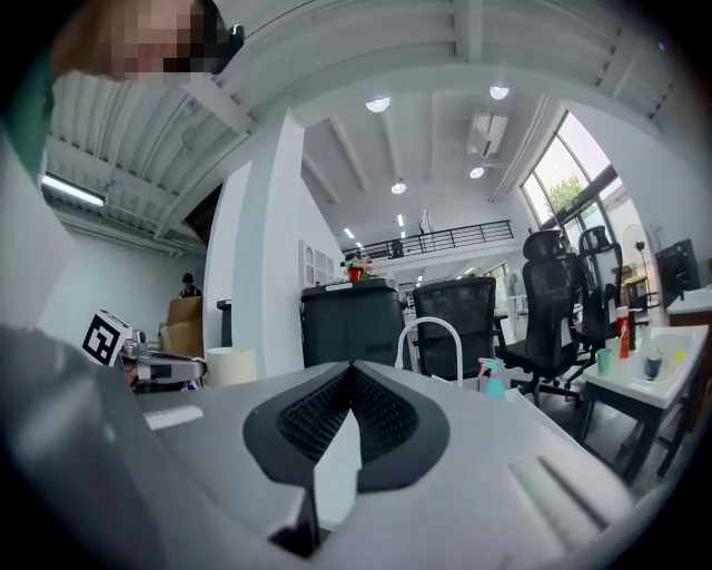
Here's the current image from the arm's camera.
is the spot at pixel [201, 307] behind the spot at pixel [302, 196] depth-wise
No.
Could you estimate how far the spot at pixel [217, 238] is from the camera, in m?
I'd estimate 1.25 m.
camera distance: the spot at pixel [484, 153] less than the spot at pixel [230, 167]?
No.
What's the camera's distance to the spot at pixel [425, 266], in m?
It's roughly 5.56 m from the lens.
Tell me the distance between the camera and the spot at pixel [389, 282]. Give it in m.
0.79 m, roughly.
